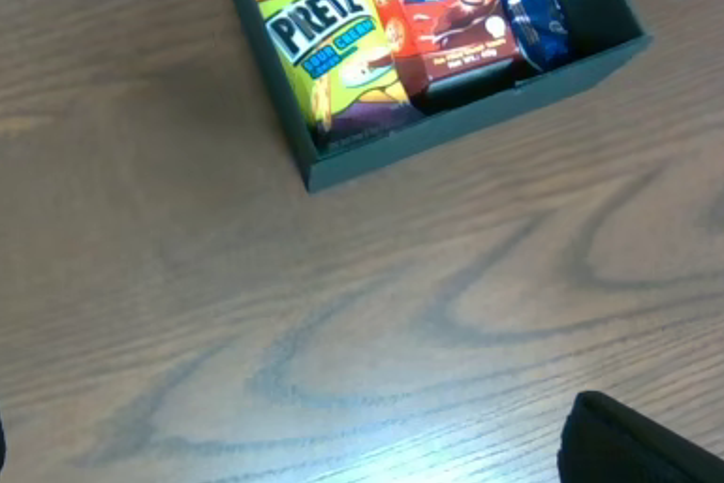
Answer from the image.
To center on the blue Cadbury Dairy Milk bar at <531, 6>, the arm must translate right.
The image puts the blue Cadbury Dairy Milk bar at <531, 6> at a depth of 38.0cm.
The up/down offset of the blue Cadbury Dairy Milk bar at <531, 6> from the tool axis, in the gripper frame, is 1.7cm up.
